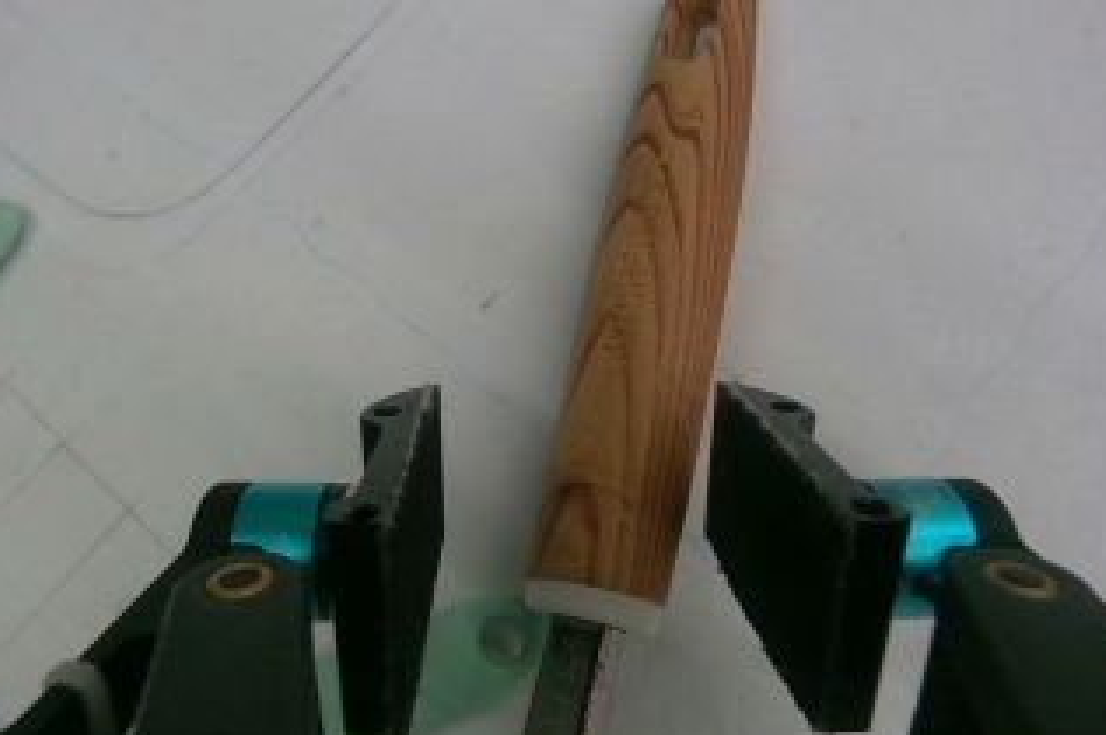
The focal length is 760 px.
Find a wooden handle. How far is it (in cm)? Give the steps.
Pixel: (628, 439)
Edge pixels: (589, 296), (720, 321)
Size in the image = √((720 − 589)² + (321 − 296)²) = 133 px
True size ≈ 2.0 cm
Depth = focal length × true size / size in the image = 760 × 2.0 / 133 = 11.4 cm
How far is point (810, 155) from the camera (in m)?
0.138
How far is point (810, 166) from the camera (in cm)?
13.8
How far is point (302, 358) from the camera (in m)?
0.140
